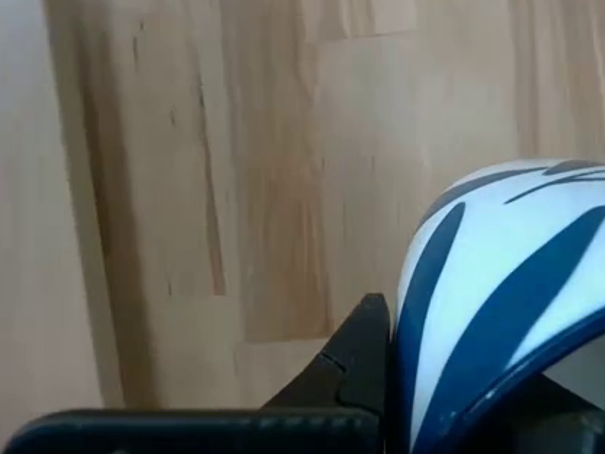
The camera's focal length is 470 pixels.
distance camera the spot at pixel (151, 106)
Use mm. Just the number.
201
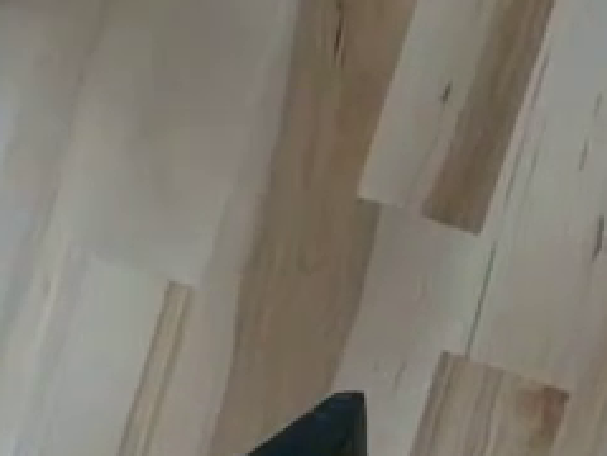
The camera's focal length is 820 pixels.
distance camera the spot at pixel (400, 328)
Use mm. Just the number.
268
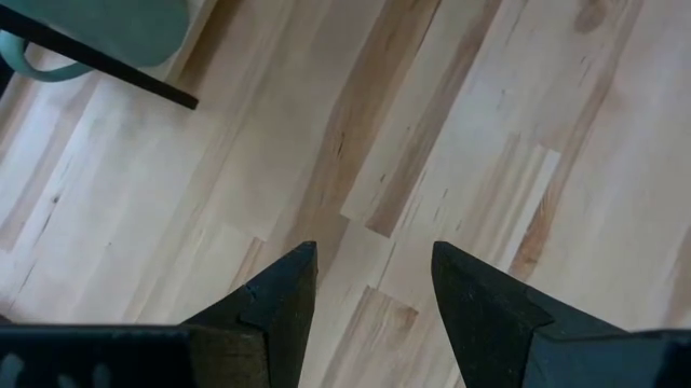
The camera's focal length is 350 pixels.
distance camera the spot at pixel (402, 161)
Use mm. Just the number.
275
